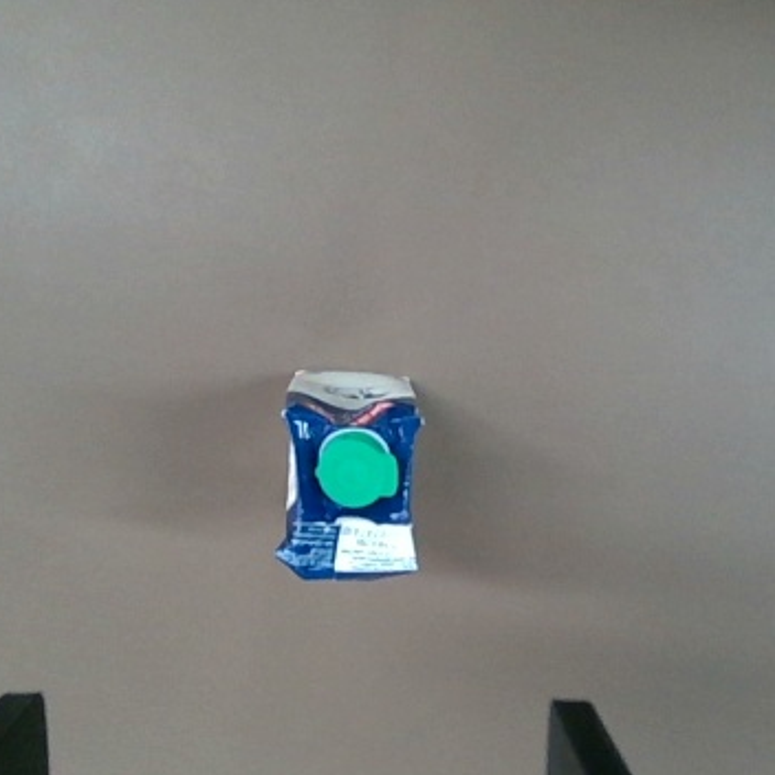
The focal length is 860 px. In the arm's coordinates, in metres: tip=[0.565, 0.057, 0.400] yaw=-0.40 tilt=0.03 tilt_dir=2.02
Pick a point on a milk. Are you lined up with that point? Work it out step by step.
Milk: pixel (353, 507)
Going straight down, the gripper lands at: (342, 503)
Offset right in the image ≈ 0.005 m
Offset up in the image ≈ -0.002 m
Image right, in the arm's axes = (cos(yaw), sin(yaw)) = (cos(-0.40), sin(-0.40)) = (0.921, -0.389)
Image up, in the arm's axes = (-sin(yaw), cos(yaw)) = (0.389, 0.921)
Move = offset right · image right + offset up · image up = 0.005 · (0.921, -0.389) + (-0.002) · (0.389, 0.921) = (0.004, -0.004) m
New position = tip + move = (0.565, 0.057) + (0.004, -0.004) = (0.569, 0.053) m
Distance to move = √(0.004² + (-0.004)²) = 0.006 m
Lined up (within 0.02 m)? 0.006 < 0.02, so yes
